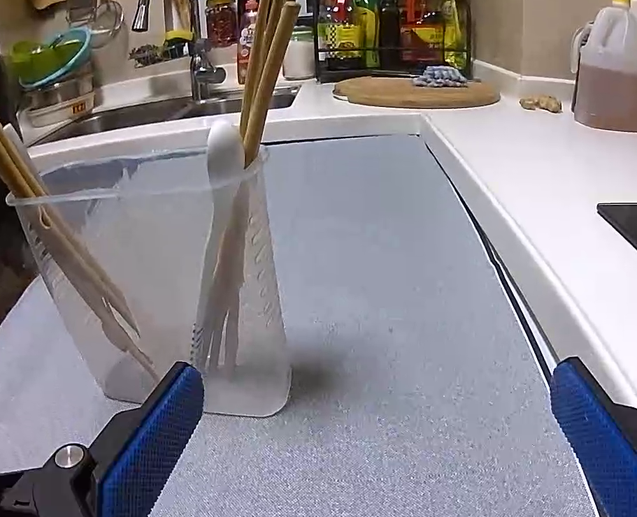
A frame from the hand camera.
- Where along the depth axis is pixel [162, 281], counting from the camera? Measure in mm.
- 215 mm
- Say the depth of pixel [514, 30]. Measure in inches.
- 28.1 in
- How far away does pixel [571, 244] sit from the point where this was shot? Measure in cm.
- 28.7 cm
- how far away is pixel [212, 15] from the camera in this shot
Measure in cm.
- 109.7 cm
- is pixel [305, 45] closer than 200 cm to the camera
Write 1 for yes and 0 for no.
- 1
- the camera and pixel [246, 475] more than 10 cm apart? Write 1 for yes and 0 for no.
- 1
